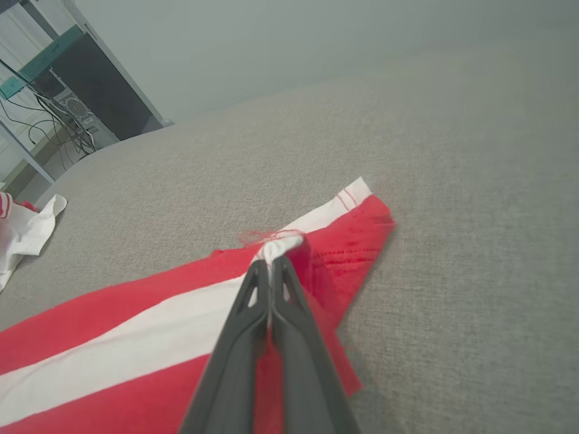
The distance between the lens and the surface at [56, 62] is 46 in.
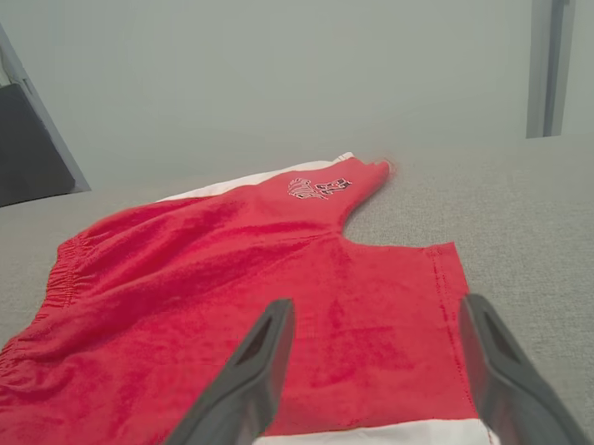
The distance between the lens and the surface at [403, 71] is 29 in.
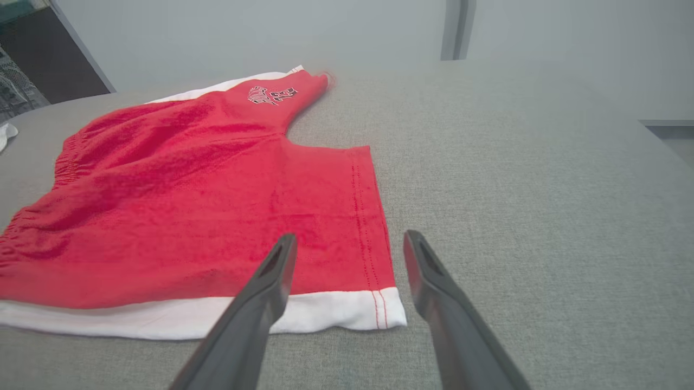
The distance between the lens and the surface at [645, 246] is 7 in.
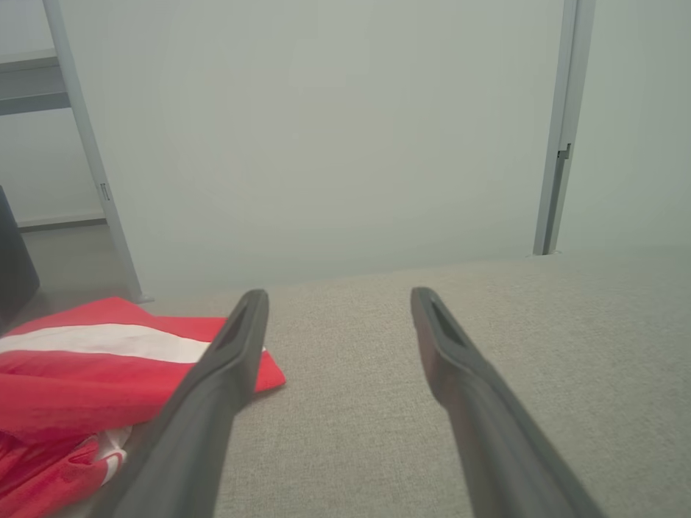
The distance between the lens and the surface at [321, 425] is 10 in.
